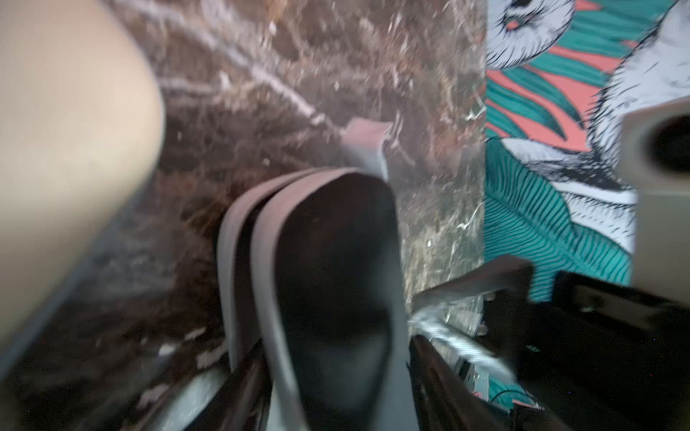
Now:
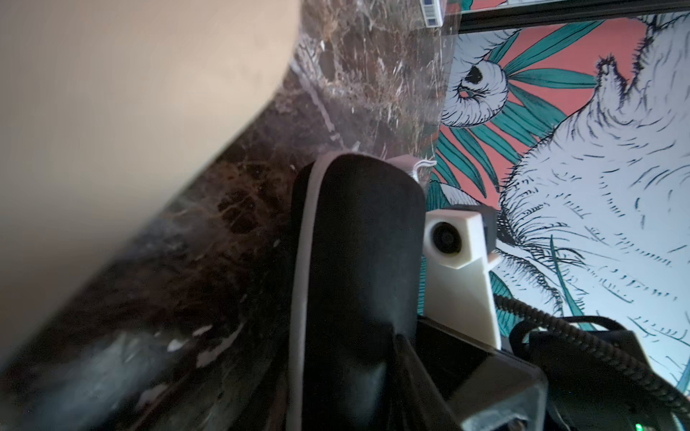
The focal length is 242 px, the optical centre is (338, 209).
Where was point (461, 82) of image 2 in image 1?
[506, 12]
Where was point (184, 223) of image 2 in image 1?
[146, 237]
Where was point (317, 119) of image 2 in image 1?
[286, 107]
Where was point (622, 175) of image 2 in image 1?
out of view
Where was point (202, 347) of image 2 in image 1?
[200, 349]
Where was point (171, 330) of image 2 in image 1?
[158, 337]
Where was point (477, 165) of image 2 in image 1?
[546, 103]
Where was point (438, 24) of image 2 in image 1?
out of view
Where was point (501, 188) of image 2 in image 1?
[587, 122]
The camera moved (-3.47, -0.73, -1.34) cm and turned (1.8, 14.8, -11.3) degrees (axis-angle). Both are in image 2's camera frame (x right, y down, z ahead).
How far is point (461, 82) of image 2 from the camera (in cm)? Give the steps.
In image 1: (506, 12)
Lens distortion: small, but non-square pixels can throw off triangulation
Depth ≈ 62.6 cm
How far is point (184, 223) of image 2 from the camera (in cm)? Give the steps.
In image 1: (146, 237)
Lens distortion: small
Corrected for the turn = (146, 237) rotated by (-1.8, -14.8, 11.3) degrees = (10, 197)
Disparity in x = 10 - 184 = -174 px
Pixels from centre = 10 - 338 = -328 px
Depth = (focal length * move right - pixels from centre * move ahead) / disparity = (242 * (-3.47) - (-328) * (-1.34)) / (-174) = (-839.74 - 439.52) / (-174) = -1279.26 / (-174) = 7.4 cm
